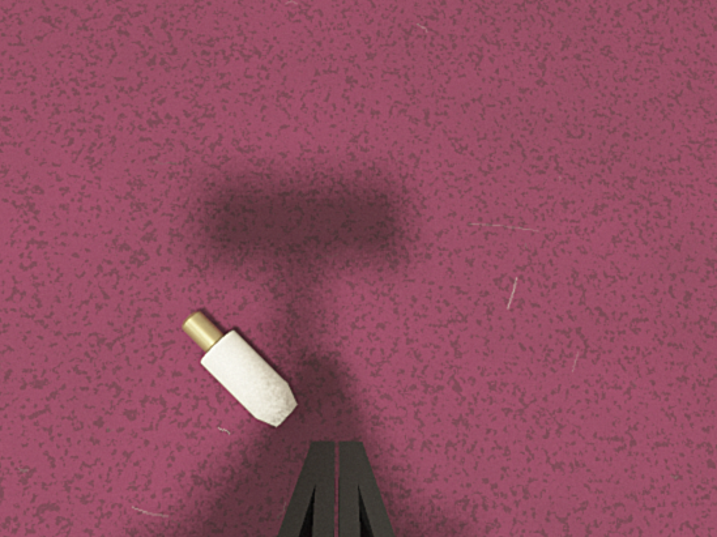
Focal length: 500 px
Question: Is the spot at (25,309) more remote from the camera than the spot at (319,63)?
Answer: Nope

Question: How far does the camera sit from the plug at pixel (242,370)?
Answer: Somewhere near 16.0 cm.

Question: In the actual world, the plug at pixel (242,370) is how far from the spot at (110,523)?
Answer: Straight line: 6.6 cm.

